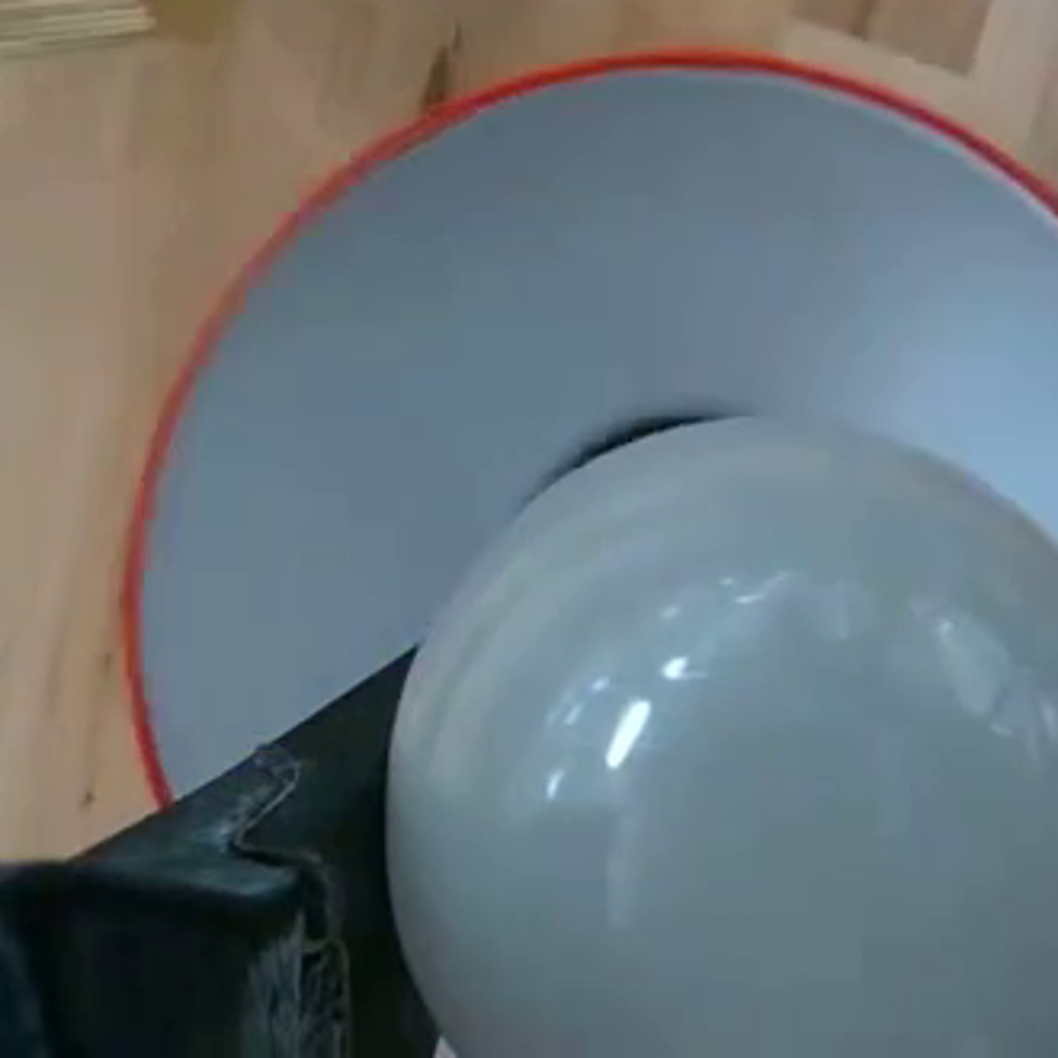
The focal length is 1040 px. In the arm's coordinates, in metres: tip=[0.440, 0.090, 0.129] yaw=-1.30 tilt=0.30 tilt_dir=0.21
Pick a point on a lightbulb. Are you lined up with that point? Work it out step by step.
Lightbulb: pixel (790, 790)
Where the gripper would land: (761, 671)
Offset right in the picture ≈ -0.002 m
Offset up in the picture ≈ 0.003 m
Picture right, in the arm's axes = (cos(yaw), sin(yaw)) = (cos(-1.30), sin(-1.30)) = (0.267, -0.964)
Picture up, in the arm's axes = (-sin(yaw), cos(yaw)) = (0.964, 0.267)
Move = offset right × picture right + offset up × picture up = -0.002 × (0.267, -0.964) + 0.003 × (0.964, 0.267) = (0.002, 0.003) m
Target = tip + move = (0.440, 0.090) + (0.002, 0.003) = (0.442, 0.093) m
Distance to move = √(0.002² + 0.003²) = 0.004 m
Lined up (within 0.02 m)? 0.004 < 0.02, so yes
